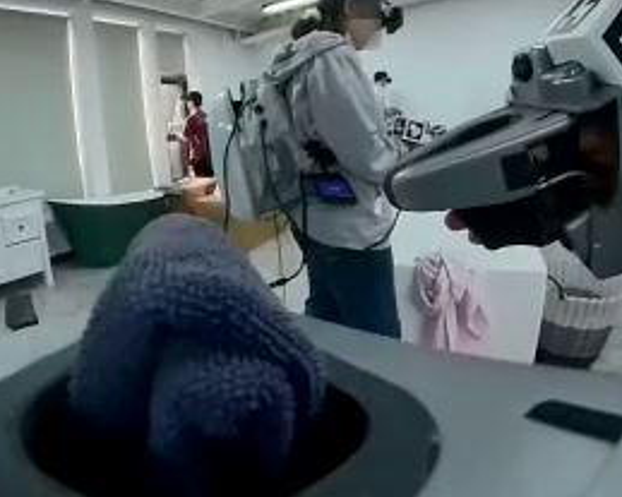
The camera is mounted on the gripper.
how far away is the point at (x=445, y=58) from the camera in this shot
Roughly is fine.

4.3 meters

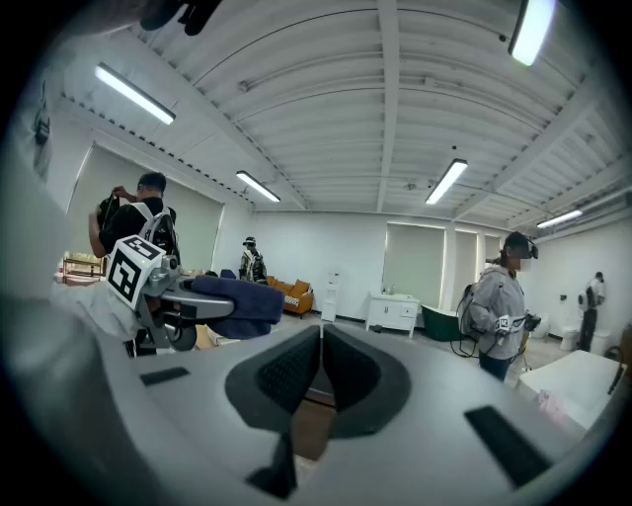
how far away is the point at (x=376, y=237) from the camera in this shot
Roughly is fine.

3.5 meters

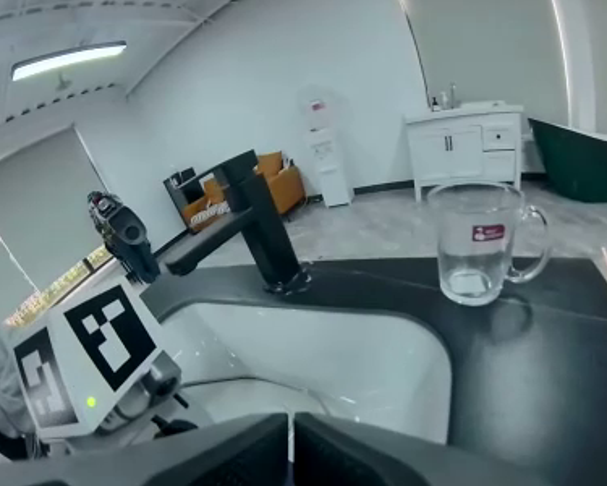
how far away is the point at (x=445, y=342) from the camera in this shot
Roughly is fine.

0.2 meters

